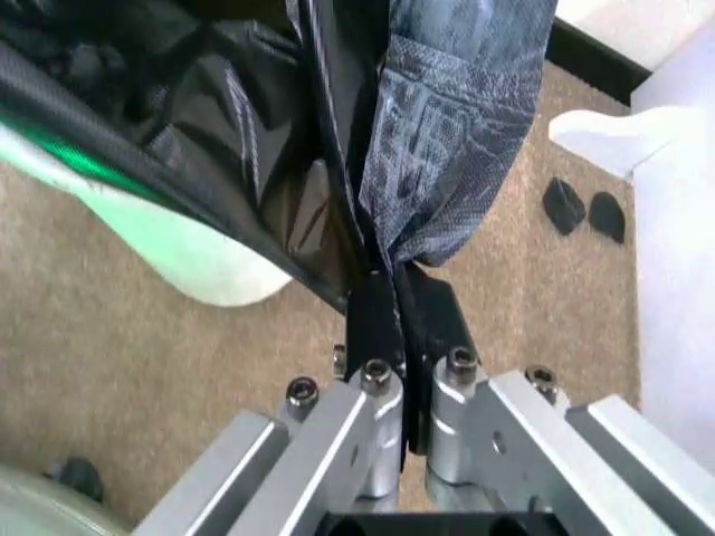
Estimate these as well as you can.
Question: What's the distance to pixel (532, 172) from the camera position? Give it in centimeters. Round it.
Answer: Its depth is about 54 centimeters.

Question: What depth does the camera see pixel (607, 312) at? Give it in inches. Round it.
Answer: Looks like 20 inches.

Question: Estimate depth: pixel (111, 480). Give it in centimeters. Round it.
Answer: Approximately 33 centimeters.

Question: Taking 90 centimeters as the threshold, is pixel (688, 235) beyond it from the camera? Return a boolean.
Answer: False

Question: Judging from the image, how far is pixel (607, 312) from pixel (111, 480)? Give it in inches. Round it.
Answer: ~24 inches

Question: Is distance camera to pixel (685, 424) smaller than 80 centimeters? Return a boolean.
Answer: True

